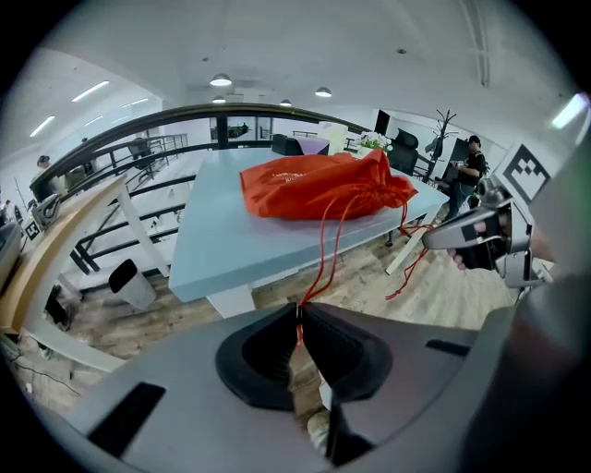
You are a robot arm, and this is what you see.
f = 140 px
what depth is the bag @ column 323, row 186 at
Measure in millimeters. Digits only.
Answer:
126
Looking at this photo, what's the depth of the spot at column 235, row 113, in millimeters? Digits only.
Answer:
588
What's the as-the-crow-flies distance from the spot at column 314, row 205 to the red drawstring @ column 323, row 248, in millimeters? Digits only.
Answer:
48
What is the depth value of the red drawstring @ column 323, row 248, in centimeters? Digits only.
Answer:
14.6
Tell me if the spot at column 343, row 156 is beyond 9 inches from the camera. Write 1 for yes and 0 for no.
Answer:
1
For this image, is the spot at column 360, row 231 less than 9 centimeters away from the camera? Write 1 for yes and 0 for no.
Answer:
0
